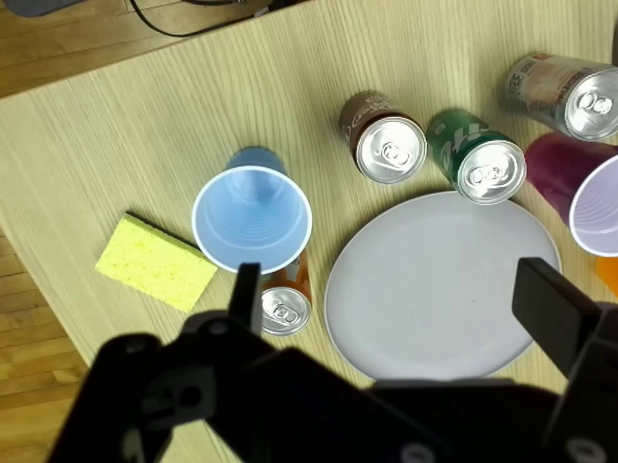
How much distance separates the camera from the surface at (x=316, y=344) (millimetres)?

Roughly 566 millimetres.

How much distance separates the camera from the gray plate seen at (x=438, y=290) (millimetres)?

Roughly 537 millimetres.

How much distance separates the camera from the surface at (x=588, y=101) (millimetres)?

Roughly 347 millimetres.

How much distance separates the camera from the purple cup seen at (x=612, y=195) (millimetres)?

Roughly 427 millimetres.

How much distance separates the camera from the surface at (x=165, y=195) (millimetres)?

Roughly 478 millimetres.

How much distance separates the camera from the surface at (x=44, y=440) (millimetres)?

Roughly 1730 millimetres.

